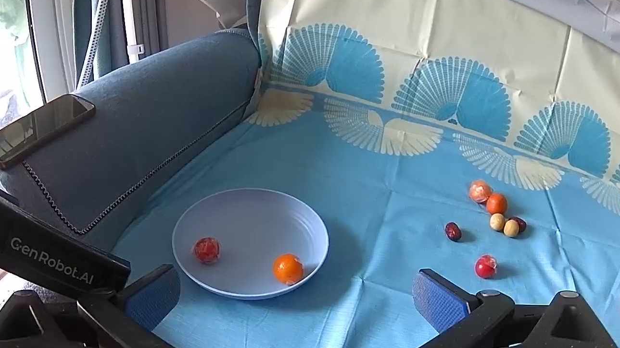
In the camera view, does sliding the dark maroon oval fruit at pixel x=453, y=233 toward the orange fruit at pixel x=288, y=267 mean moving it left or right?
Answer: left
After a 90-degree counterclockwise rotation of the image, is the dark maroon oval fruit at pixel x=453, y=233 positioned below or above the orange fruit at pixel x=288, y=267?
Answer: above
